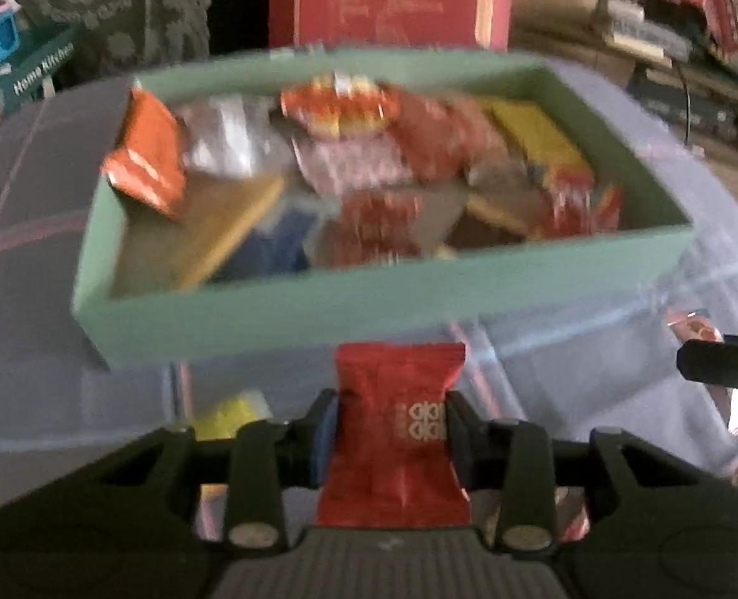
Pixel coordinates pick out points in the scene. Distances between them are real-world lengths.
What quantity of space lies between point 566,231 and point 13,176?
1.543ft

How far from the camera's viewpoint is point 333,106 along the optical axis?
0.313 meters

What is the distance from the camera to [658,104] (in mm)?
827

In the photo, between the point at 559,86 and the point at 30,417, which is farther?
the point at 559,86

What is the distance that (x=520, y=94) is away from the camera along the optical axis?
42.0cm

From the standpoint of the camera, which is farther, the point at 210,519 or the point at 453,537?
the point at 210,519

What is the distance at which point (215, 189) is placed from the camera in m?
0.318

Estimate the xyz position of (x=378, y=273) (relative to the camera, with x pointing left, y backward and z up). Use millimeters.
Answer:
(-4, -217, 12)

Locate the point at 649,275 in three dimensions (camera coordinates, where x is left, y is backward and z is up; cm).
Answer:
(-20.5, -29.6, 1.7)

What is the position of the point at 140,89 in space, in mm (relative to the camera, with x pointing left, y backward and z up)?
(179, -302, 161)

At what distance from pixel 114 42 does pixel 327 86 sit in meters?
0.806

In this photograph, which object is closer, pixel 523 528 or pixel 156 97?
pixel 523 528

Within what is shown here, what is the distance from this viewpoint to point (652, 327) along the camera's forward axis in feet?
0.927

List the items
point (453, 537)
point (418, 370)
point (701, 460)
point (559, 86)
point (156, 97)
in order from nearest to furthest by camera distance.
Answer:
1. point (453, 537)
2. point (418, 370)
3. point (701, 460)
4. point (156, 97)
5. point (559, 86)

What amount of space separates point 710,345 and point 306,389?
0.196 metres

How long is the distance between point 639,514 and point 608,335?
24.7 cm

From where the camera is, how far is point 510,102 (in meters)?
0.404

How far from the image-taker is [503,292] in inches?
10.23

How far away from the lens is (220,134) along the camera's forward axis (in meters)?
0.313

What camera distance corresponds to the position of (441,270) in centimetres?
22.7

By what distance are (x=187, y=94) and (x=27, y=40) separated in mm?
741

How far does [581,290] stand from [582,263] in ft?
0.106

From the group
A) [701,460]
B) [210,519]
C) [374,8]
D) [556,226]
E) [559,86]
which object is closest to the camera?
[210,519]
